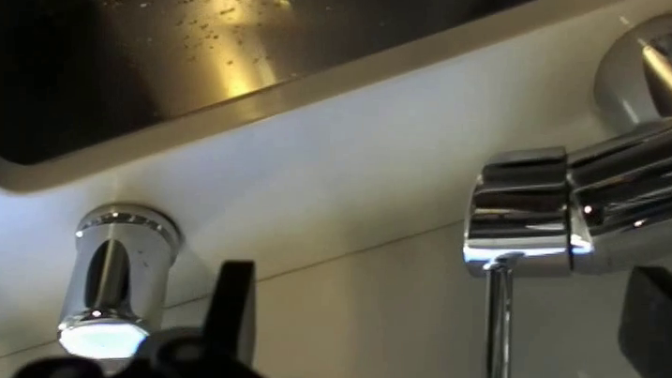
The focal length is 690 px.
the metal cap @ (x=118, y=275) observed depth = 11.2 inches
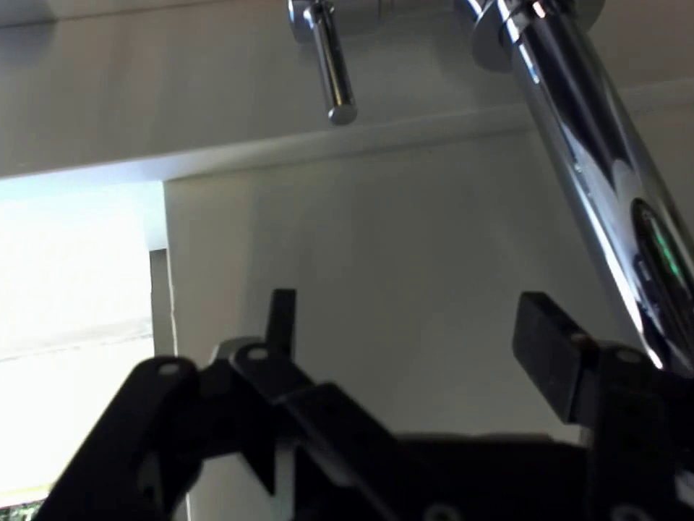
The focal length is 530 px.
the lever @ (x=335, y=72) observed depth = 8.3 inches
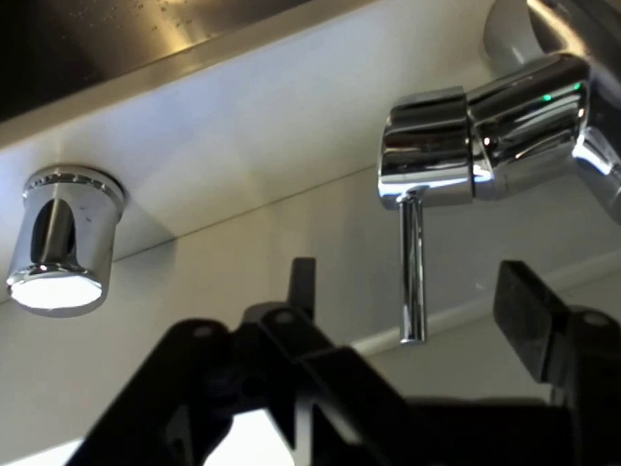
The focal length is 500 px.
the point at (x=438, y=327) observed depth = 9.6 inches
